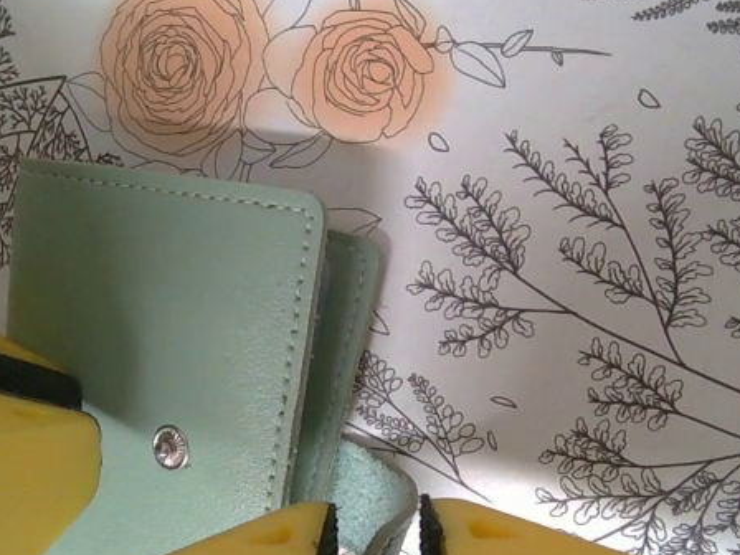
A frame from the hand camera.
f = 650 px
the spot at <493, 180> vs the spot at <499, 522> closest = the spot at <499, 522>
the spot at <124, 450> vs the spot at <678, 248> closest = the spot at <678, 248>
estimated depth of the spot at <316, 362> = 0.127 meters
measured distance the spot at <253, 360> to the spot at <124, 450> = 0.038 meters
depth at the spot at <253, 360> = 0.120 meters
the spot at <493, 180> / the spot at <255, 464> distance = 0.070 meters
